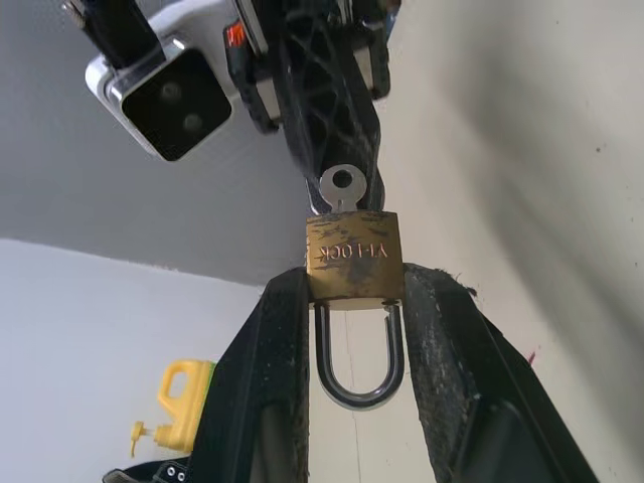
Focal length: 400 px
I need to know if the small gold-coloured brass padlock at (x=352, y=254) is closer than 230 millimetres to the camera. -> yes
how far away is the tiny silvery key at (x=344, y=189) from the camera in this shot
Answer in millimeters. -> About 115 millimetres.
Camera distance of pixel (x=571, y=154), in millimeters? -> Roughly 173 millimetres from the viewpoint.
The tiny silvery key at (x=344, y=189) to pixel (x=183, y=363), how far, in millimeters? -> They're about 673 millimetres apart.
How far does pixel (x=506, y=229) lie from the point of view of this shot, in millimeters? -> The depth is 208 millimetres.
